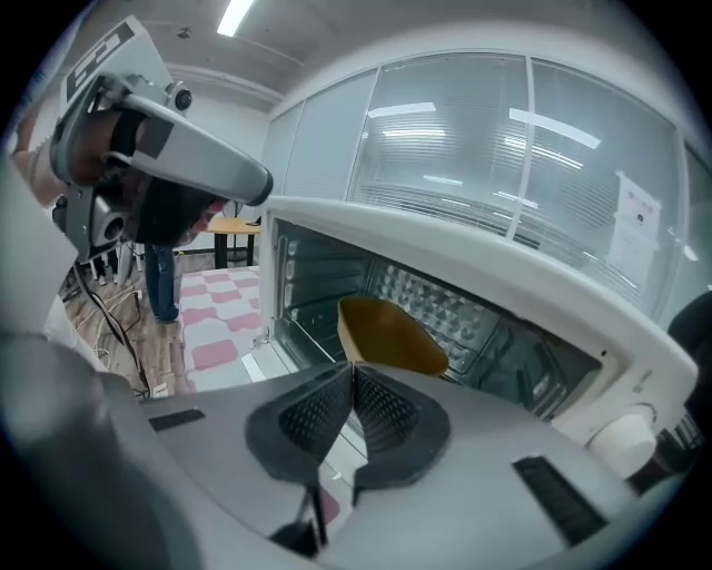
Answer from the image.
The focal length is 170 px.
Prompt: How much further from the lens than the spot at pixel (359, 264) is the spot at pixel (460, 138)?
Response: about 26.9 centimetres

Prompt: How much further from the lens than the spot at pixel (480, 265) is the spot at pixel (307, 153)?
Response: about 136.6 centimetres

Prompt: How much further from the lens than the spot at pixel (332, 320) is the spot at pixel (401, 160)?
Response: about 50.5 centimetres

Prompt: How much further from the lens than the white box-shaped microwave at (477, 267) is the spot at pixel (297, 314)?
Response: about 23.3 centimetres

